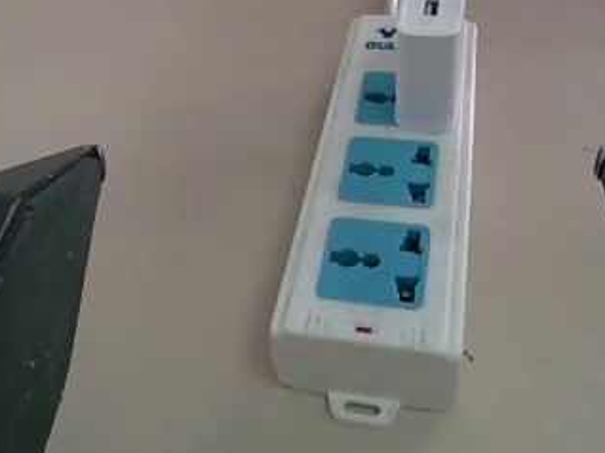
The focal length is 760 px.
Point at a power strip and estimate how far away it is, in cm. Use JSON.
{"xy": [368, 315], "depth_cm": 22.7}
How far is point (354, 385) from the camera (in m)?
0.241
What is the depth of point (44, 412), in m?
0.078
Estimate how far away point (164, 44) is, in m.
0.411
